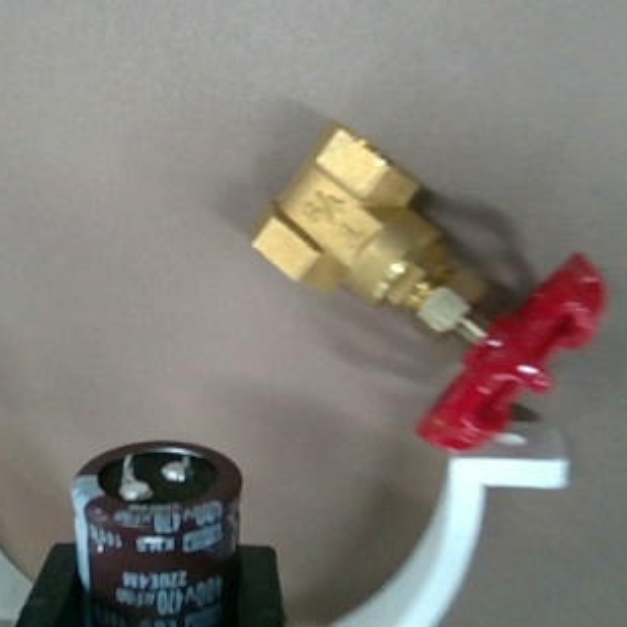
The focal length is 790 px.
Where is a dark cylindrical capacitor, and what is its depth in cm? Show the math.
Location: (155, 504)
Opposite edges: (86, 590), (234, 590)
Size in pixels = 234 - 86 = 148 px
Real size ≈ 2.7 cm
Depth = focal length × real size / size in pixels = 790 × 2.7 / 148 = 14.4 cm
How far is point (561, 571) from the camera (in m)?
0.213
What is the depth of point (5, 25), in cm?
20.4
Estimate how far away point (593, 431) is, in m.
0.201
